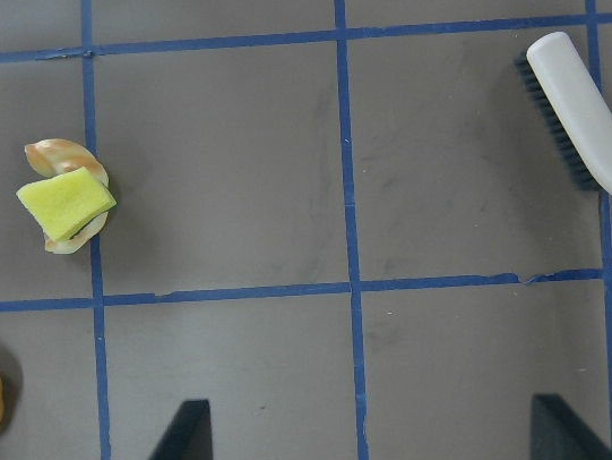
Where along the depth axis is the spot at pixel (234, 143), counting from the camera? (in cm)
49.8
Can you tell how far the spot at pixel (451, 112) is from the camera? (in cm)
48.4
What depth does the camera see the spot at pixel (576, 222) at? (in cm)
47.9
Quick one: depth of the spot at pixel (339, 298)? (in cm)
49.5
